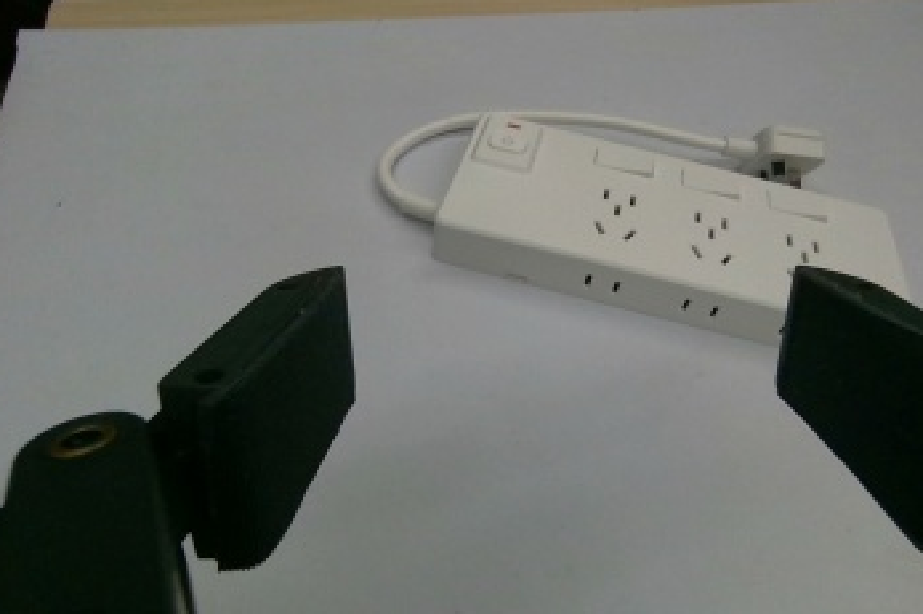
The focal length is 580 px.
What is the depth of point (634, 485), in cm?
21.1
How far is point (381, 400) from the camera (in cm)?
21.8
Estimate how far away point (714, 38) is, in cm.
43.8
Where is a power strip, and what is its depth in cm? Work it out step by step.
Position in the image: (671, 237)
Opposite edges: (408, 213), (891, 242)
Apparent span = sqrt((891 - 408)^2 + (242 - 213)^2) = 484 px
Real span: about 23.2 cm
Distance from the camera = focal length * real span / apparent span = 580 * 23.2 / 484 = 27.8 cm
